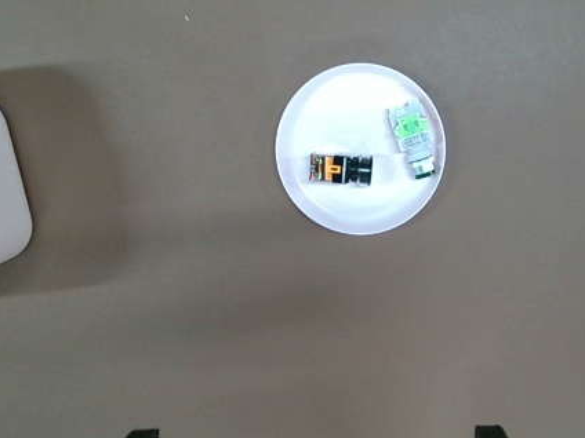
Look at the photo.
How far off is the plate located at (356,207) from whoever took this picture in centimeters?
60.0
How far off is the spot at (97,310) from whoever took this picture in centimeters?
67.7
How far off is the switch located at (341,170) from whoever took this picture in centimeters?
56.6
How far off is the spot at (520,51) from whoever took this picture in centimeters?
54.8
